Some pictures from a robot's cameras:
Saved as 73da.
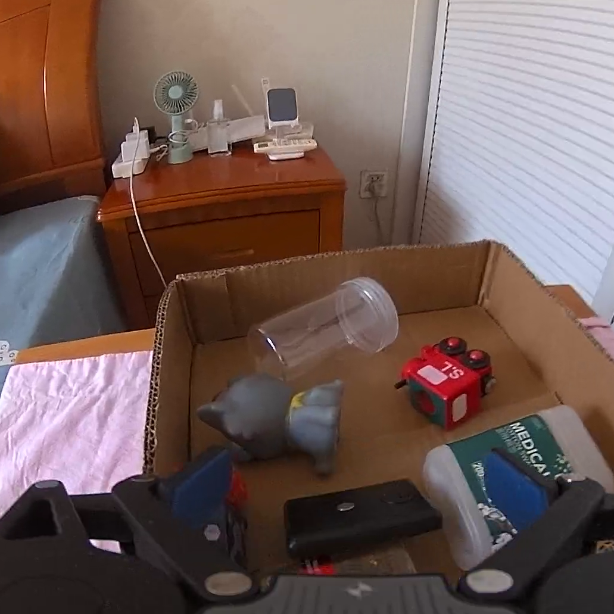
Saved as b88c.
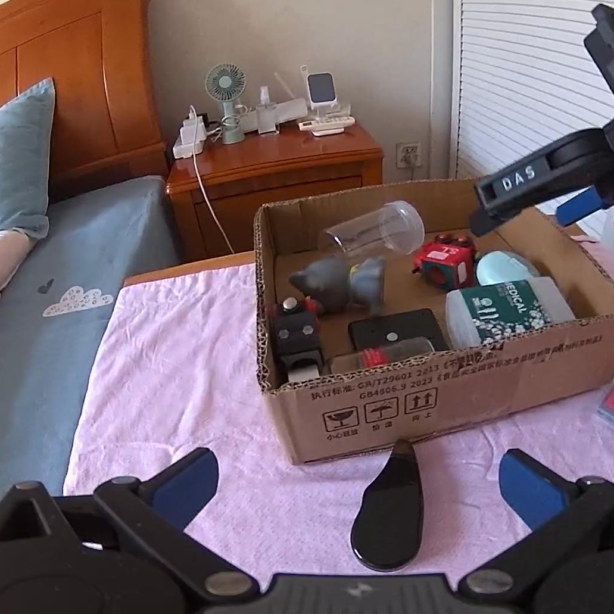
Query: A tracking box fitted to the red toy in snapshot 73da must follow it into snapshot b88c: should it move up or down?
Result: up
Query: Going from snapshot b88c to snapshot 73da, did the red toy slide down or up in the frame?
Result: down
